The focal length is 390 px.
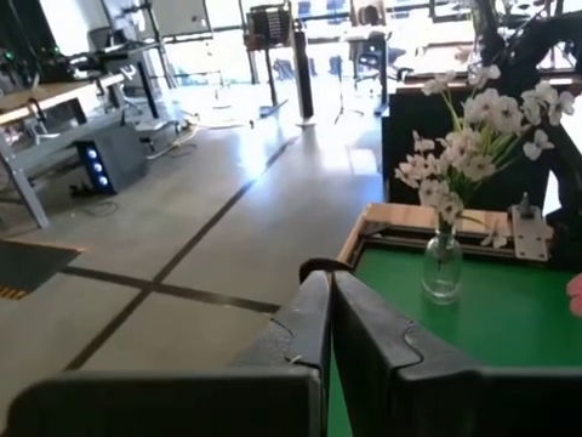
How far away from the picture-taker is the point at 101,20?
3.81m

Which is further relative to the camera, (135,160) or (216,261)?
(135,160)

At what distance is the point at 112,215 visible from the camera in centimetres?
302.1

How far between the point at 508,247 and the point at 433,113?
1208mm

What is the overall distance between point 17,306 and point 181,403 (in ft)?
8.83

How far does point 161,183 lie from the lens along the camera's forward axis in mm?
3432

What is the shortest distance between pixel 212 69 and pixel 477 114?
520.7 centimetres

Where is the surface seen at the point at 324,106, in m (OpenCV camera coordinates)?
(0.389, -1.320, 4.637)

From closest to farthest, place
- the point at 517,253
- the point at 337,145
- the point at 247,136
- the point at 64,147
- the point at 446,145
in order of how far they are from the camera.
the point at 446,145, the point at 517,253, the point at 64,147, the point at 337,145, the point at 247,136

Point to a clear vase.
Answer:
(443,264)

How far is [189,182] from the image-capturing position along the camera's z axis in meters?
3.39

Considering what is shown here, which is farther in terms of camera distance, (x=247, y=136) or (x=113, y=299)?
(x=247, y=136)

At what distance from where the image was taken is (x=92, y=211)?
3.13 m

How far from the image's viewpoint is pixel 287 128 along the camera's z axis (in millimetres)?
4246

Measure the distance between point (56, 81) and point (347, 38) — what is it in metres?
2.80

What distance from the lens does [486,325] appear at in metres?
0.60

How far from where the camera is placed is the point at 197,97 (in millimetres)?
5286

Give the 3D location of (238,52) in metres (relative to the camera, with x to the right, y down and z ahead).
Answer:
(-0.677, -2.110, 5.013)
